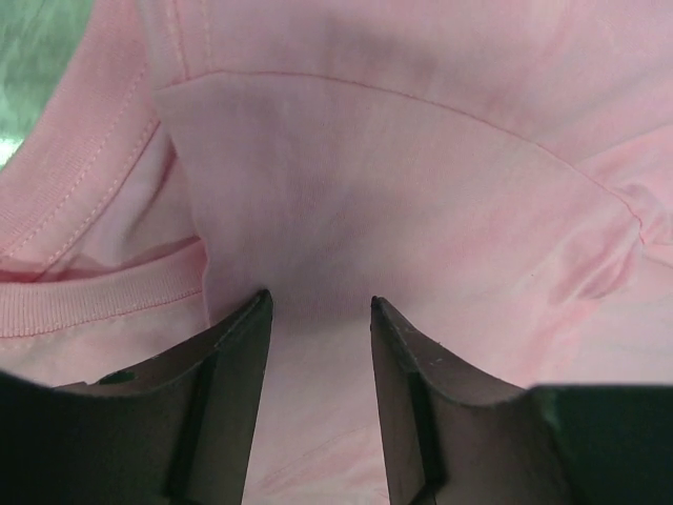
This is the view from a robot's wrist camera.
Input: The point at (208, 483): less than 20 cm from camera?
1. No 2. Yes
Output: 2. Yes
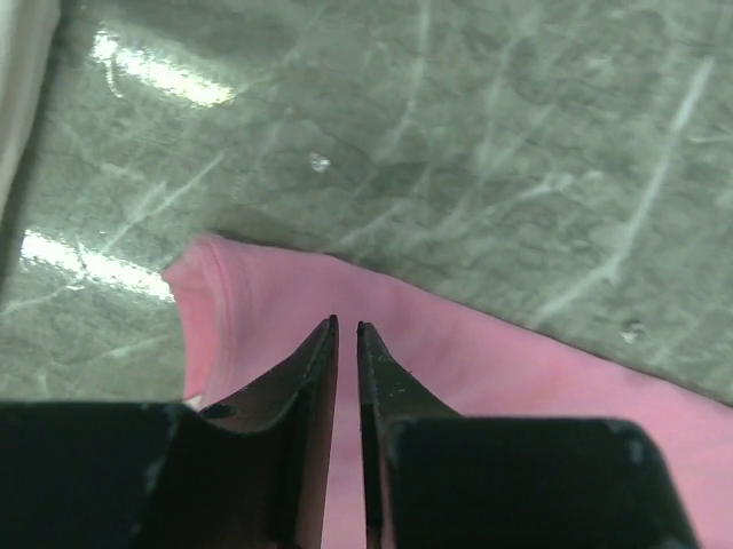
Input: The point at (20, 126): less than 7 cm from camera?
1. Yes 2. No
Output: 2. No
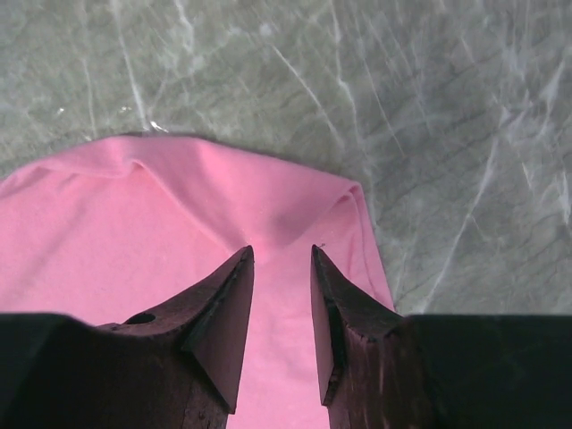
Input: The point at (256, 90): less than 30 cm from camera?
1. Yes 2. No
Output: 1. Yes
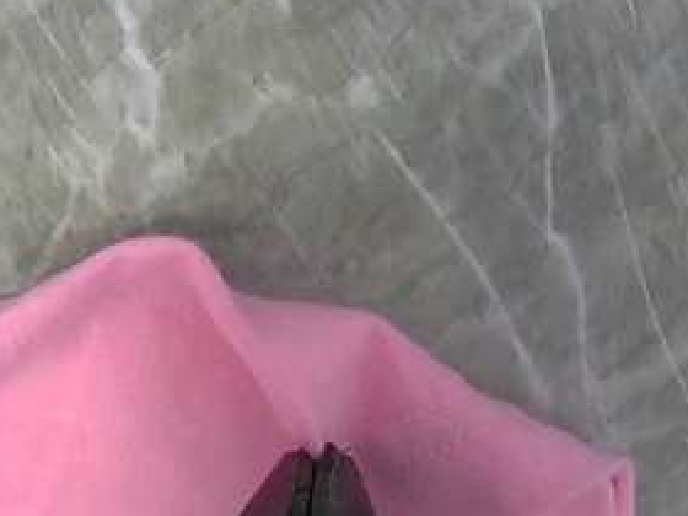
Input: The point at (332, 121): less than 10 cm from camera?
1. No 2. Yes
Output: 1. No
